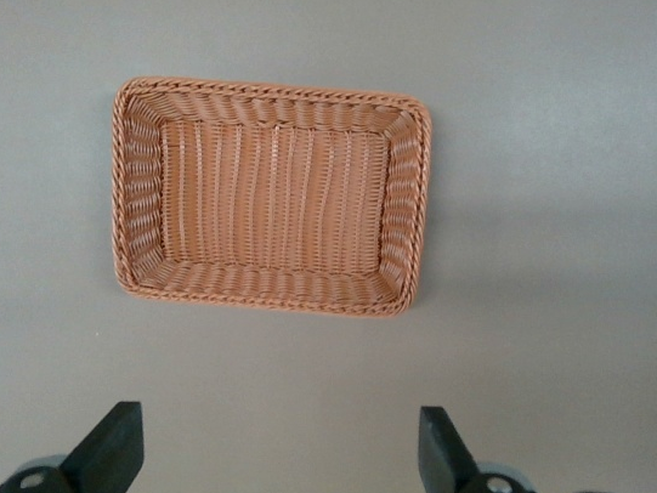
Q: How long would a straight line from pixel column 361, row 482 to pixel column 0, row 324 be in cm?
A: 52.2 centimeters
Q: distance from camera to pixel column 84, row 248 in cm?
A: 58.0 centimeters
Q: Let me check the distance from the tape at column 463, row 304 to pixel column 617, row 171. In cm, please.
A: Not in view
